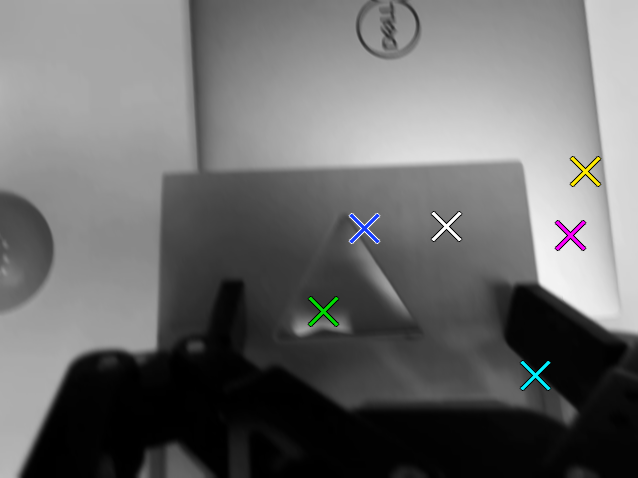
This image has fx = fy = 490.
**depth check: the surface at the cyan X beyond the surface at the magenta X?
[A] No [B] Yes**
A

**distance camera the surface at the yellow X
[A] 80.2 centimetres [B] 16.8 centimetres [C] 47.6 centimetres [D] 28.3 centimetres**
D

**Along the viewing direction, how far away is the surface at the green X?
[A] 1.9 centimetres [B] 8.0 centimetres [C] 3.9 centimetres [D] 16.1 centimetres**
D

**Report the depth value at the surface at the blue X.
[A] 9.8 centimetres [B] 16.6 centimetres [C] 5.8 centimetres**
B

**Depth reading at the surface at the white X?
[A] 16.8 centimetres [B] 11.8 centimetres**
A

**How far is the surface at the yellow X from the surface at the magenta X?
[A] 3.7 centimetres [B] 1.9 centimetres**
A

